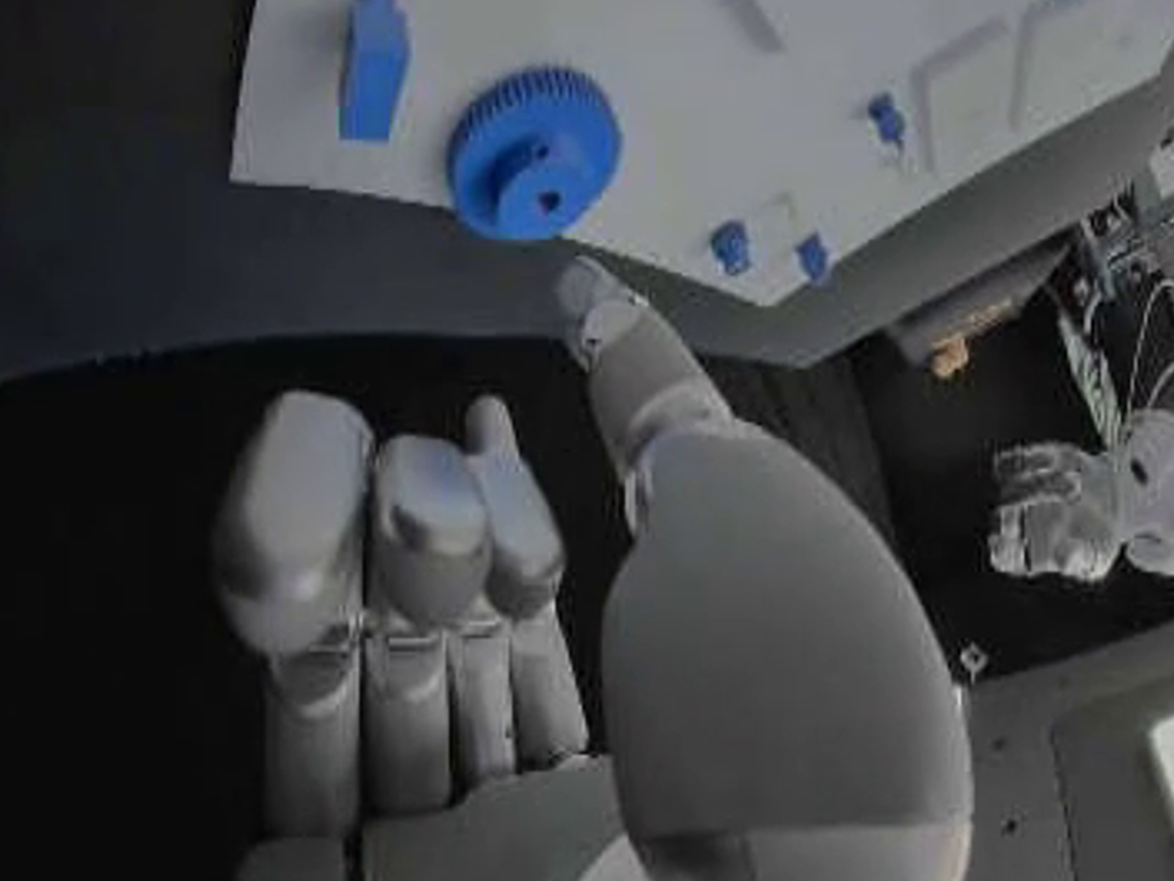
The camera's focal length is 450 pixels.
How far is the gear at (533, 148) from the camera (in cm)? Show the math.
Actual span ≈ 4.6 cm
Edge pixels: (533, 71), (533, 237)
Span in pixels = 237 − 71 = 166 px
Distance = focal length × actual span / span in pixels = 450 × 4.6 / 166 = 12.5 cm
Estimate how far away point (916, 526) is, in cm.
241.5
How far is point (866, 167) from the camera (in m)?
0.199
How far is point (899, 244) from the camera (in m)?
0.329
